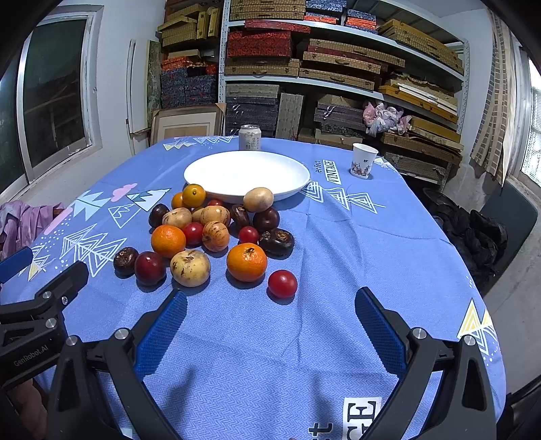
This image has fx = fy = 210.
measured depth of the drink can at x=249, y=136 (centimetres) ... 54.2
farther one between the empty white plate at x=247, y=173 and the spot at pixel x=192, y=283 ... empty white plate at x=247, y=173
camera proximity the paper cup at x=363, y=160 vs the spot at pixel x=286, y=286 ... spot at pixel x=286, y=286
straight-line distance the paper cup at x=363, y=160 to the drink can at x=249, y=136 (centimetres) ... 32.0
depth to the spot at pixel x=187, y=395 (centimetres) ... 12.6
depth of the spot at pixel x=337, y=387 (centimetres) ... 14.1
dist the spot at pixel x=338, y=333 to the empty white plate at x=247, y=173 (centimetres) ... 38.9
